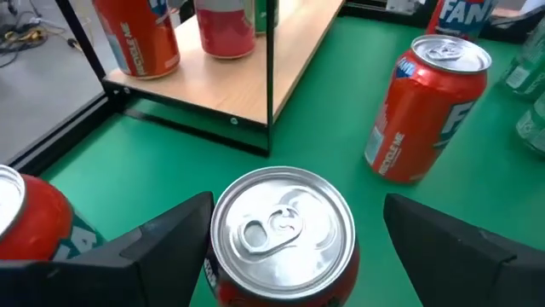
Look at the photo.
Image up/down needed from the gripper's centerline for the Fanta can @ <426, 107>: Up
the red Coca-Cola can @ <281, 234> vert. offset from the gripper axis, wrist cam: Down 0.5 centimeters
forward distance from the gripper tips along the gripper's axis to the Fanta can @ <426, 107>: 10.5 centimeters
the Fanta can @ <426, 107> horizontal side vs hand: Right
